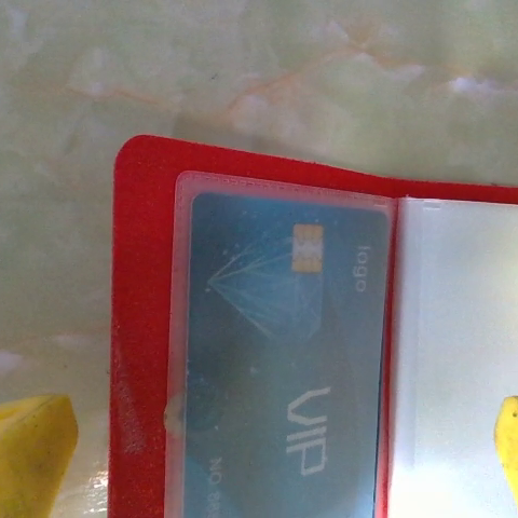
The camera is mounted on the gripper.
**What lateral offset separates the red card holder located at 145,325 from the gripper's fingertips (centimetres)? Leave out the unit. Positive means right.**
-2.8

